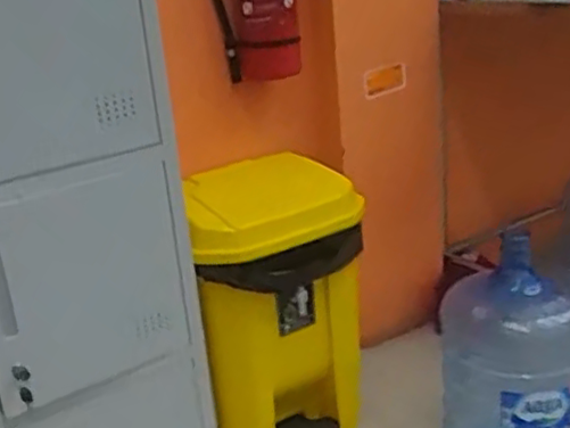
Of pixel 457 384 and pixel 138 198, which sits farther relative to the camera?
pixel 457 384

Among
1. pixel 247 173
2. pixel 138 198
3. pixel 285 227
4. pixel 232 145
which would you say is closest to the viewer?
pixel 138 198

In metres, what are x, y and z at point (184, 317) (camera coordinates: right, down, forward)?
(-0.166, 0.170, 1.216)

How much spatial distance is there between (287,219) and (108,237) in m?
0.326

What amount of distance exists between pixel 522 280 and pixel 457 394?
0.910 feet

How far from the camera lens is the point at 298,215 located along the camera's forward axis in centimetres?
133.4

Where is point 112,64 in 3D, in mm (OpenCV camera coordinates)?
(-260, -225, 1095)

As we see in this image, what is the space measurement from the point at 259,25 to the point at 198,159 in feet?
1.427

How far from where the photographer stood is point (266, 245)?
1311mm

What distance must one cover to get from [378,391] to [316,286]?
0.399 m

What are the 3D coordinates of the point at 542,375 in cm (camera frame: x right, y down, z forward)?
(43.4, 27.4, 131.7)

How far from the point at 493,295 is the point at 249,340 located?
0.456 metres

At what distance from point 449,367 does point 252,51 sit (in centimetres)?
71.7

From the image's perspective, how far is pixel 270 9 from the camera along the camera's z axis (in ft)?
4.536

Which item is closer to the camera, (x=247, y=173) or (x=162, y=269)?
(x=162, y=269)

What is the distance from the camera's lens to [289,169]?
1.427 metres

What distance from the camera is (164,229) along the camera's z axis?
1170 mm

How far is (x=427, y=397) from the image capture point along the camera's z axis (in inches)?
62.86

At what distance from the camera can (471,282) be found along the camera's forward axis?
1344mm

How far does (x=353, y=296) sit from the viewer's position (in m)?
1.478

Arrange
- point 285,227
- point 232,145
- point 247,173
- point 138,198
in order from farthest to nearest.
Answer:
point 232,145 > point 247,173 > point 285,227 > point 138,198

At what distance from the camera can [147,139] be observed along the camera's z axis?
109.6 cm
